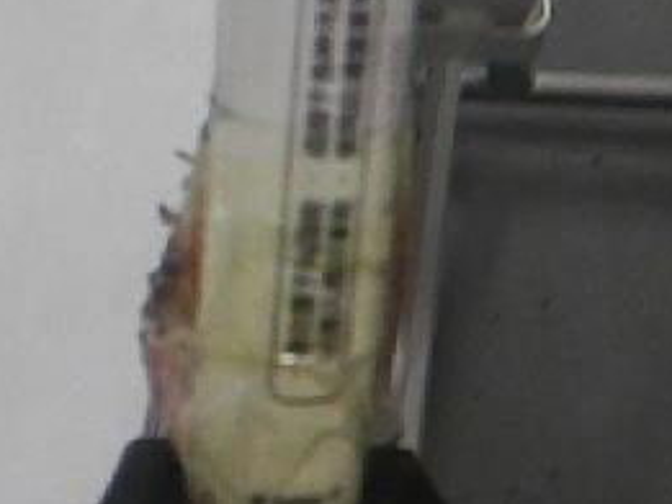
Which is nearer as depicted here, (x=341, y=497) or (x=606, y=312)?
(x=341, y=497)

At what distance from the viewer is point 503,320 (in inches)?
47.09

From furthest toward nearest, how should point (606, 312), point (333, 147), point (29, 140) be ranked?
point (606, 312), point (29, 140), point (333, 147)

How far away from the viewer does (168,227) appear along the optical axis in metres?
0.234

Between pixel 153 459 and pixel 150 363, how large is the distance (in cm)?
1.1

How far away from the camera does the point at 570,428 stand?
115.7 cm

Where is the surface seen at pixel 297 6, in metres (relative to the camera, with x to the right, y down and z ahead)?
(-0.003, -0.018, 0.093)

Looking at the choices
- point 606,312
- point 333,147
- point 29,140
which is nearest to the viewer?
point 333,147

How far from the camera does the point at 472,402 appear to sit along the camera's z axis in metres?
1.179

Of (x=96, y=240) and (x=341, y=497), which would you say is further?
(x=96, y=240)

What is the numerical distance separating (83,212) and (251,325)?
0.143m

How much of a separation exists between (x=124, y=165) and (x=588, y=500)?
3.134 feet

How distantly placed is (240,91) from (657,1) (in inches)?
48.56

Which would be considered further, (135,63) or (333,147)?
(135,63)

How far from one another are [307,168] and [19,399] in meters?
0.144

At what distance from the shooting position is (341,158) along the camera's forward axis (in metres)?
0.098

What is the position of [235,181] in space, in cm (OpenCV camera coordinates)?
(-0.8, -0.6, 9.9)

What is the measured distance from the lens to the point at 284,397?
10.4 centimetres

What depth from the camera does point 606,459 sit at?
1.143 metres

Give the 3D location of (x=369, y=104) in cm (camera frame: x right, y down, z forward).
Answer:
(0.3, -1.1, 9.7)

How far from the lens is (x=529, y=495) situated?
3.759 feet

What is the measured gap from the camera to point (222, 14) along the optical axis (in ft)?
0.319
